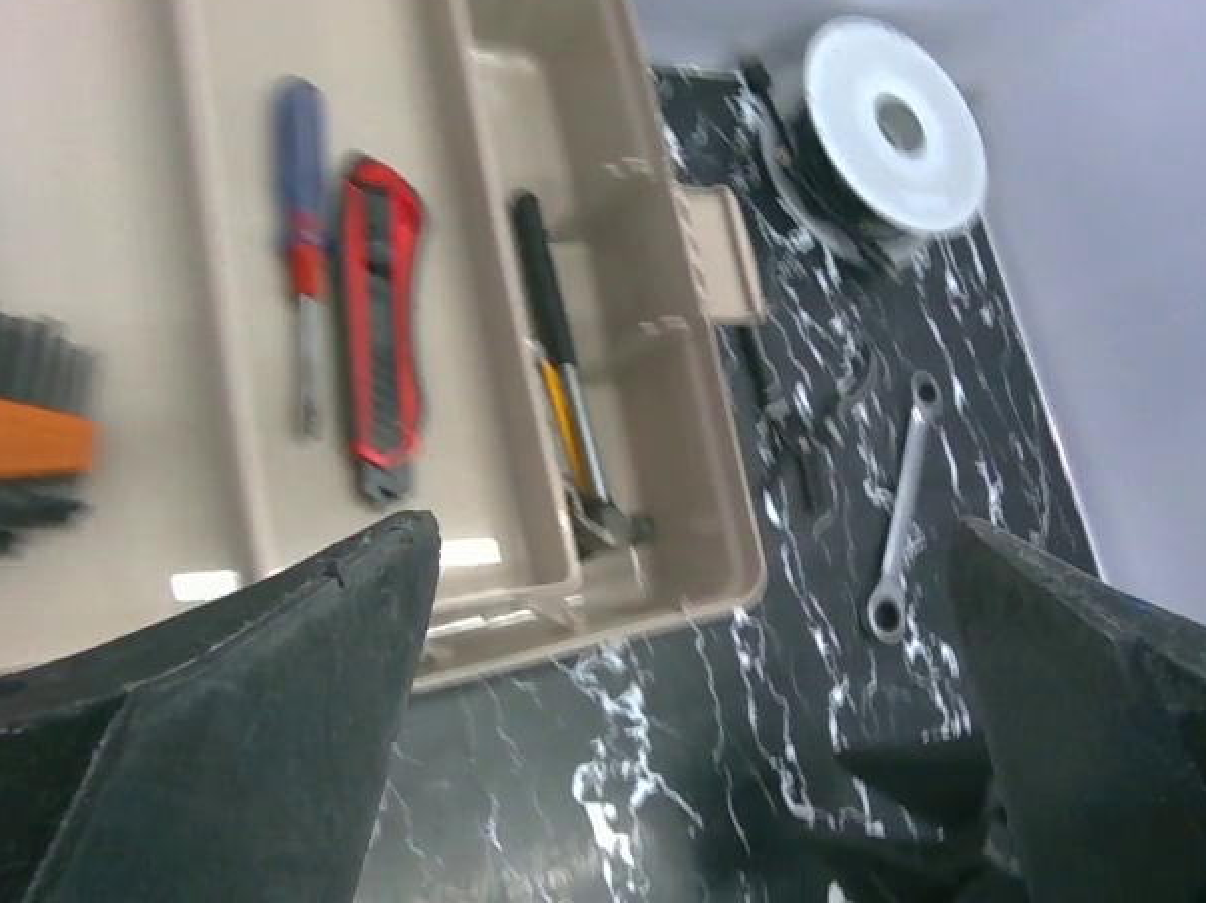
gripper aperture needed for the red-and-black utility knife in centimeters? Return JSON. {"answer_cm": 2.9}
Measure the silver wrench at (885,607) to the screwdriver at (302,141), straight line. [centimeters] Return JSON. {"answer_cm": 49.5}
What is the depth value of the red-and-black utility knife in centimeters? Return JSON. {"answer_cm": 38.6}
